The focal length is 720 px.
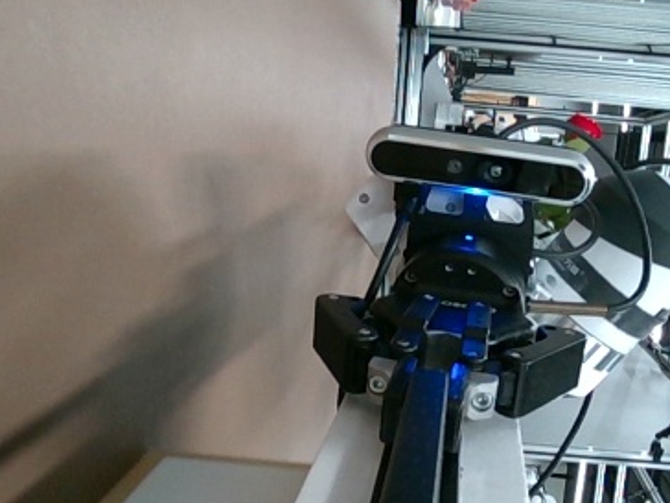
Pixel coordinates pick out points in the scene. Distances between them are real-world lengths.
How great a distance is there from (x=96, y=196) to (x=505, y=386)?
21.0 cm

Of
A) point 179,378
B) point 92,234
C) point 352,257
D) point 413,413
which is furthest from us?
point 352,257

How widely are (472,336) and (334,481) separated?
8.7cm

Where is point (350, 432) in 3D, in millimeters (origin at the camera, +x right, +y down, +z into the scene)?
(6, 65, 252)

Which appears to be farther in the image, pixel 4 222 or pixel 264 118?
pixel 264 118

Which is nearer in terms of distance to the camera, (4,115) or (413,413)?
(413,413)

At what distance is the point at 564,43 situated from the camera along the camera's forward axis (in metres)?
1.943

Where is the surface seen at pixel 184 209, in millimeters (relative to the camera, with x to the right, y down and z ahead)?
(-90, -25, 457)

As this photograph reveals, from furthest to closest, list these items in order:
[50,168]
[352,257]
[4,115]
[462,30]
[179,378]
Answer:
1. [462,30]
2. [352,257]
3. [179,378]
4. [50,168]
5. [4,115]

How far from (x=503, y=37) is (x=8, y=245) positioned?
6.106 ft

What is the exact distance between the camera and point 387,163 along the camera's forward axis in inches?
12.88

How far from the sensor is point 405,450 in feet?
0.610

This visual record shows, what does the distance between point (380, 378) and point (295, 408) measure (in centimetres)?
53.3

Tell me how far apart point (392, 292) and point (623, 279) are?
246 mm

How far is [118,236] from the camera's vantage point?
37.8 cm

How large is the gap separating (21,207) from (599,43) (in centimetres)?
194.0

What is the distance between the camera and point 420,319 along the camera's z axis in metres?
0.285

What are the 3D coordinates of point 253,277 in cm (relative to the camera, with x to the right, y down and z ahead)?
(-6.5, 2.2, 60.2)

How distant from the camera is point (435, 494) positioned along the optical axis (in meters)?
0.169

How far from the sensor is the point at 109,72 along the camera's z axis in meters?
0.360

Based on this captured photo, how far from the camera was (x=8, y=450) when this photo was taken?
0.298m

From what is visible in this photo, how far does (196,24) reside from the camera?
456mm
